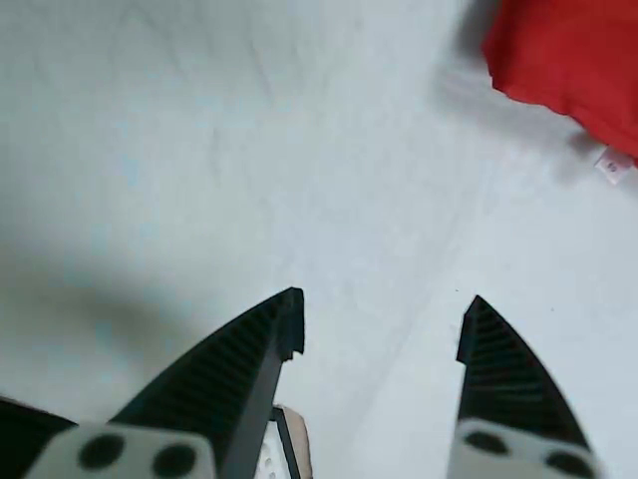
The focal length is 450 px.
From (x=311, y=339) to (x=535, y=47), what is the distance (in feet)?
0.581

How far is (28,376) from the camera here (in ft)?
0.847

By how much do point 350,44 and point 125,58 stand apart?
10.2 cm

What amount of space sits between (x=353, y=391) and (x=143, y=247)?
0.143 metres

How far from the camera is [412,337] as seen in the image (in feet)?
0.830

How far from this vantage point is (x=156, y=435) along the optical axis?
0.246 feet

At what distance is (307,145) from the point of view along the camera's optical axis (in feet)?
0.711

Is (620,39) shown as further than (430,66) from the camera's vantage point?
No

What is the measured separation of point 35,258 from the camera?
23.5 centimetres

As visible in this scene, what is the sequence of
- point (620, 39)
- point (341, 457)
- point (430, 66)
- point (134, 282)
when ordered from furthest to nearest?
point (341, 457)
point (134, 282)
point (430, 66)
point (620, 39)

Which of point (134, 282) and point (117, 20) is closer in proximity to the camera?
point (117, 20)

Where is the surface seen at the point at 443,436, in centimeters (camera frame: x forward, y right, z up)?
(27.6, 6.9, -12.0)

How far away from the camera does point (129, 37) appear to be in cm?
20.0

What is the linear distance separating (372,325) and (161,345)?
4.65 inches

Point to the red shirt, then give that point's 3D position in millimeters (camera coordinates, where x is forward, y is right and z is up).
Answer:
(568, 60), at (178, 94, 71)

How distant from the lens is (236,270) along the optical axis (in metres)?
0.238

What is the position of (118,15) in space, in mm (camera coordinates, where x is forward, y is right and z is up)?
(197, -93, 98)

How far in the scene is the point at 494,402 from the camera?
86 millimetres
